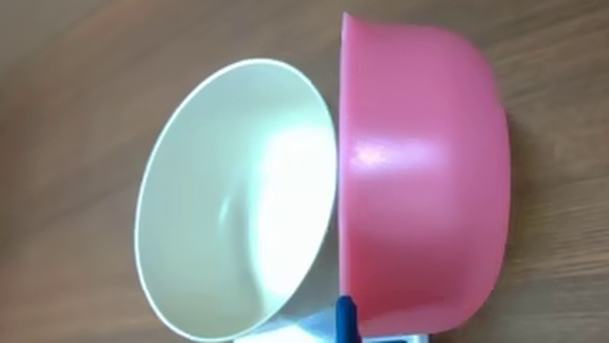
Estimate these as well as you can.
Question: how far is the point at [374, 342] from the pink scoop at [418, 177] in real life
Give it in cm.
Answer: Straight line: 27.3 cm.

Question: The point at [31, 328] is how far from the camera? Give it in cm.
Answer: The point at [31, 328] sits about 68.1 cm away.

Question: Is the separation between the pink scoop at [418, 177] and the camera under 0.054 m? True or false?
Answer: False

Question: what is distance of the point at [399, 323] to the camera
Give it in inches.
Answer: 4.6 in or so.

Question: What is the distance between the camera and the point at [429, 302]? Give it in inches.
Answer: It's roughly 4.5 in from the lens.

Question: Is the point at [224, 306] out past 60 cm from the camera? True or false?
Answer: False

